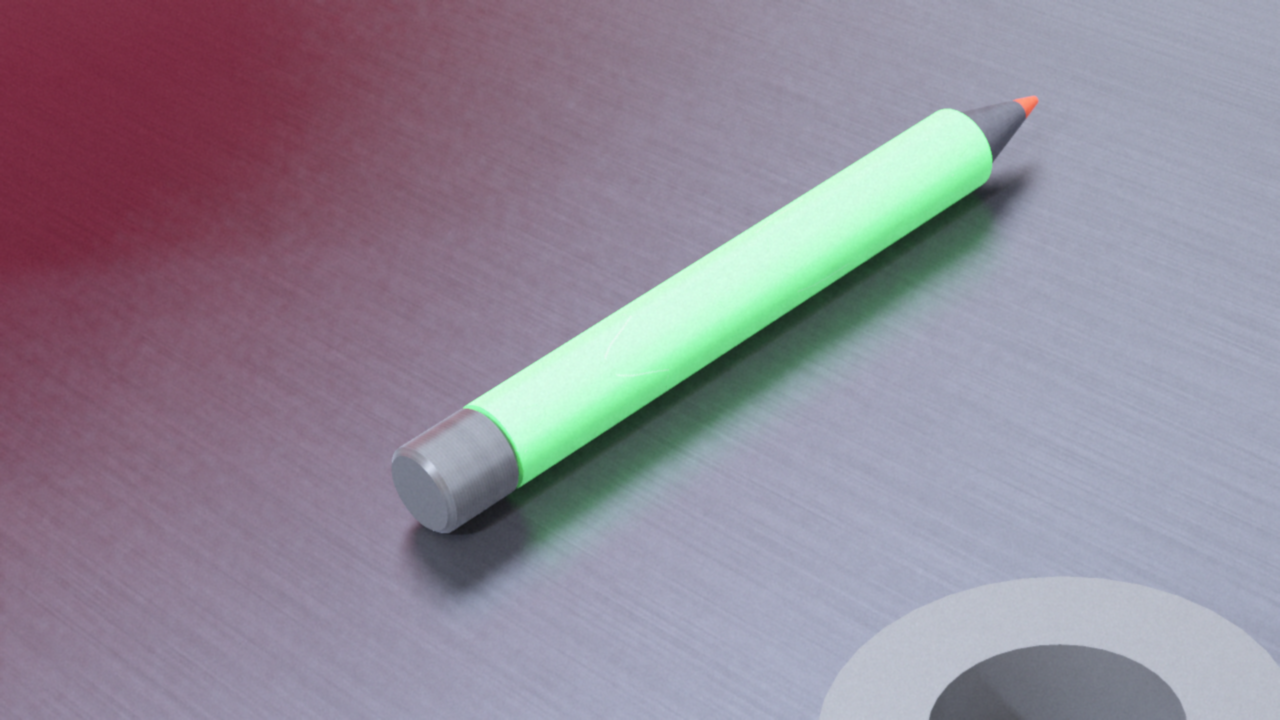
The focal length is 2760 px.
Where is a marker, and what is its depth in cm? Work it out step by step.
Position in the image: (696, 316)
Edge pixels: (696, 262), (744, 339)
Size in pixels = sqrt((744 - 696)**2 + (339 - 262)**2) = 91 px
Physical size ~ 1.5 cm
Depth = focal length * physical size / size in pixels = 2760 * 1.5 / 91 = 45.5 cm
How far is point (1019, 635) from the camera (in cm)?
35.7
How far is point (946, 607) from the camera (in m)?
0.363
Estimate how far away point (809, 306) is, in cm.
46.2
